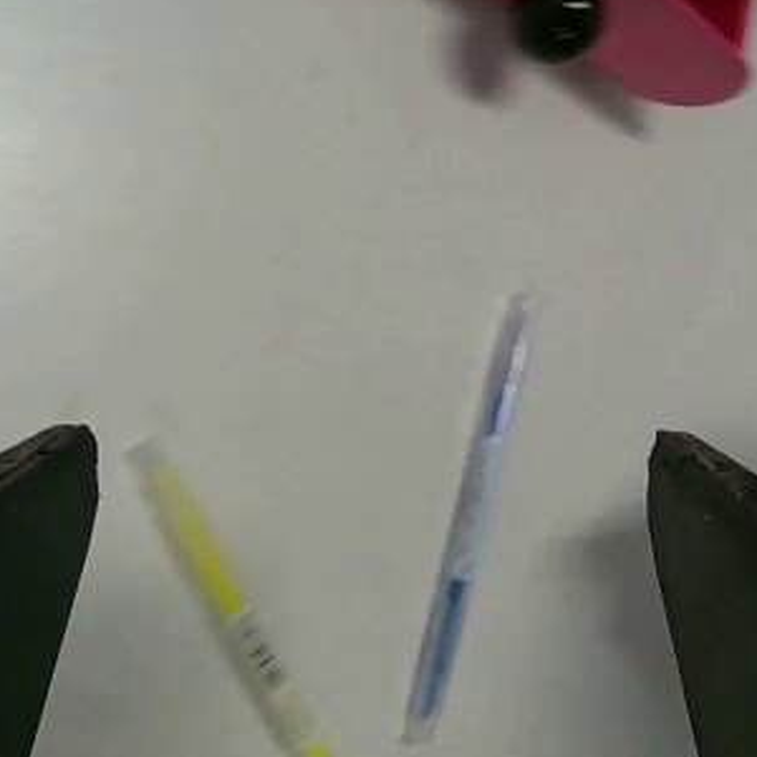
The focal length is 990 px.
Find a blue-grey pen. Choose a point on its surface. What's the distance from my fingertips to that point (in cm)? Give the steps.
Where the fingertips would meet: pixel (366, 451), depth ≈ 14.9 cm
Blue-grey pen: pixel (485, 463), depth ≈ 33.7 cm
Forward = object depth − fingertip depth = 33.7 − 14.9 = 18.8 cm
Right of the fingertips ≈ 3.4 cm
Down from the fingertips ≈ 2.5 cm
Straight-line distance = √(forward² + right² + down²) = √(18.8² + 3.4² + 2.5²) = 19.3 cm
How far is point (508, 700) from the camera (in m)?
0.344
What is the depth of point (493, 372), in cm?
34.1
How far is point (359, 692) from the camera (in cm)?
30.3
